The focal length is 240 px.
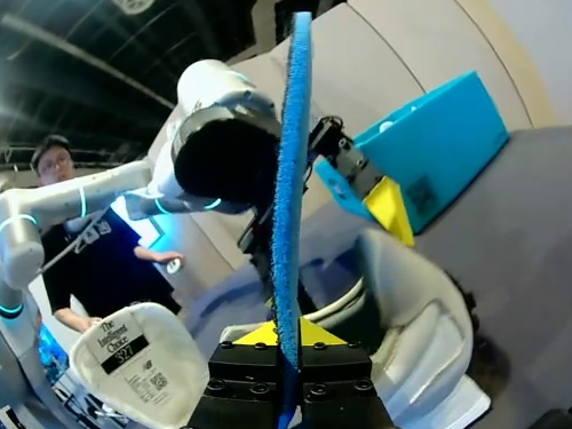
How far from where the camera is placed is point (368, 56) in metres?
1.52

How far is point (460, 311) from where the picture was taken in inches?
3.12

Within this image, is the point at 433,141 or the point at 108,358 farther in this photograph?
the point at 433,141

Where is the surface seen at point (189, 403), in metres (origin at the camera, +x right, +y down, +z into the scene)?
(-0.064, 0.121, 0.111)

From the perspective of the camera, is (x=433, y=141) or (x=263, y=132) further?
(x=433, y=141)

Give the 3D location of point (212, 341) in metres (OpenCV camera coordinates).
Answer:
(-0.153, 0.257, 0.427)

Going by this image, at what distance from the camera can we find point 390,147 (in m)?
0.27

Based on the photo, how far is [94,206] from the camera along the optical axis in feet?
1.63

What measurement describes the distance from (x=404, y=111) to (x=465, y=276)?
510 mm

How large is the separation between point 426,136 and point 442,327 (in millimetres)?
279

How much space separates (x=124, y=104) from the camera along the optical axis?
3966 millimetres

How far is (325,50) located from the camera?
1.59 meters

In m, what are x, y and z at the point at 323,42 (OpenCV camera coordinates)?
(0.286, -1.389, 1.567)

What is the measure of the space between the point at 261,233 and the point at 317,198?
1.51m

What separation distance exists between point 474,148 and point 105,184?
806 mm

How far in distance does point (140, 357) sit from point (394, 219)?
0.17m

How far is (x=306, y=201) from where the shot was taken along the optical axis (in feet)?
5.46

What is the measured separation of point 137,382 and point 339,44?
2.12 meters

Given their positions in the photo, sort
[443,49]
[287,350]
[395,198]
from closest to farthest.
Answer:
[287,350], [395,198], [443,49]

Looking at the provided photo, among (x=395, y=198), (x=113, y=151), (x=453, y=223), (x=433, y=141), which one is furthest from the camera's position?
(x=113, y=151)

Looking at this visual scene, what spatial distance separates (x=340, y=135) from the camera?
0.510ft

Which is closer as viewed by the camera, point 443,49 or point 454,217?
point 454,217

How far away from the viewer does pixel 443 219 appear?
273 mm
